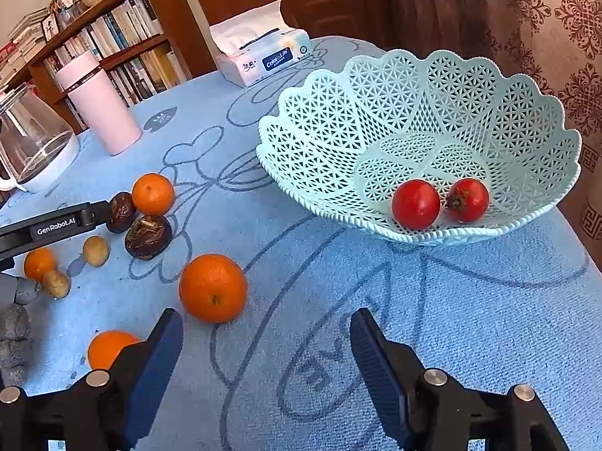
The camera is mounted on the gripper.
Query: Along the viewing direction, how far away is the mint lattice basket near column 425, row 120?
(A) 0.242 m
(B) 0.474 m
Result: A
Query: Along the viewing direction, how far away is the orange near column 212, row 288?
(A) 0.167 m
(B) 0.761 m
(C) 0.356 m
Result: A
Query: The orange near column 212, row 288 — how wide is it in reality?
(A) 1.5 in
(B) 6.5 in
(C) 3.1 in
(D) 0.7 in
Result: A
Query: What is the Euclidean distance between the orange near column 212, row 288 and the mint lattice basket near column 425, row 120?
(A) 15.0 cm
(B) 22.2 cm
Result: B
